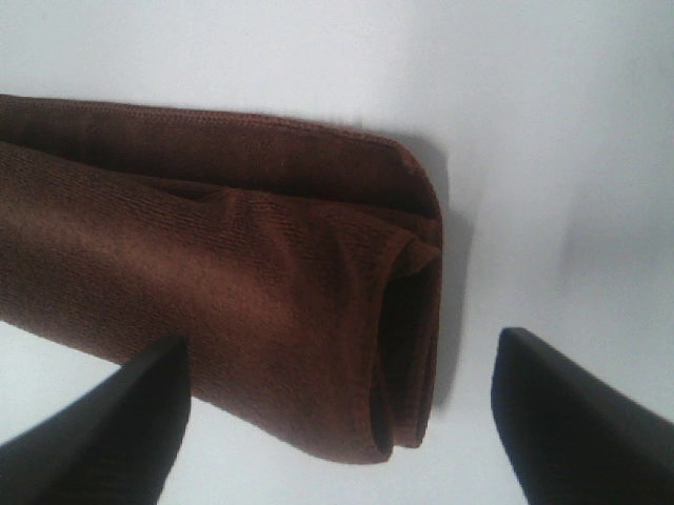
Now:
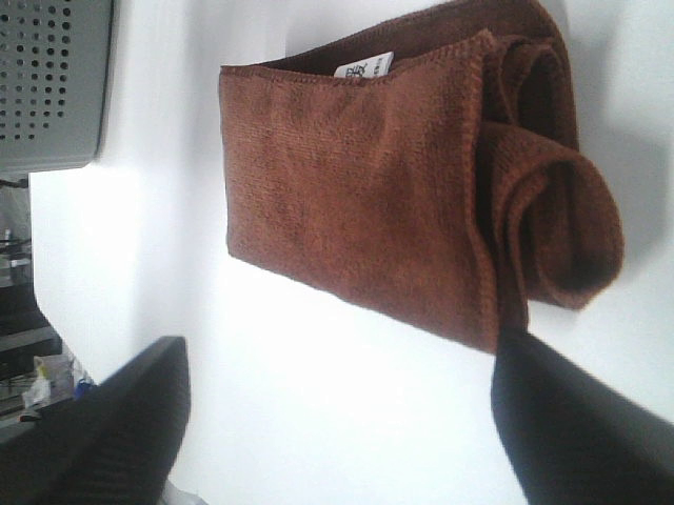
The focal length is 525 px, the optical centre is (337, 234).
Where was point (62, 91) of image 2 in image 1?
out of view
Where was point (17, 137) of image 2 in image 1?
out of view
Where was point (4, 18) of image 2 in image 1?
out of view
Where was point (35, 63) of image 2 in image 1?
out of view
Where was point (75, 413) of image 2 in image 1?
on the gripper
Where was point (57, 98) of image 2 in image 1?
out of view
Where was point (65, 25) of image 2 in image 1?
out of view
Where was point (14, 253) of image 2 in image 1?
out of view
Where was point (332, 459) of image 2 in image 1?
out of view
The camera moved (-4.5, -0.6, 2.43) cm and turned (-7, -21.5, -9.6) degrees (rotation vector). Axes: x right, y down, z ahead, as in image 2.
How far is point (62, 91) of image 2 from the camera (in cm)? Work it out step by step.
Match in image 1: out of view, so can't triangulate
Estimated depth ≈ 42.1 cm
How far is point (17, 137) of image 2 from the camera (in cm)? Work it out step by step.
Match in image 1: out of view, so can't triangulate
Estimated depth ≈ 41.6 cm
